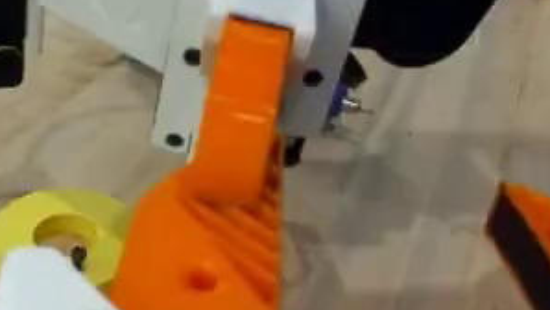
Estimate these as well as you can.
Input: Is the camera closer to point (340, 37) than to the flat yellow disc at (56, 229)?
Output: Yes
Input: How far is point (196, 176) from where the picture was taken? In millimeters, please.
Output: 179 mm
Input: Is distance camera to point (242, 298) smaller than 310 mm?
Output: Yes
Input: Depth to point (261, 202), please. In millimeters, please.
Output: 185 mm
Input: Determine the additional camera distance of point (58, 152) over point (261, 91). In millimeters, please.
Output: 279 mm
Input: Let me know the depth of point (191, 251). In millimeters, please.
Output: 164 mm
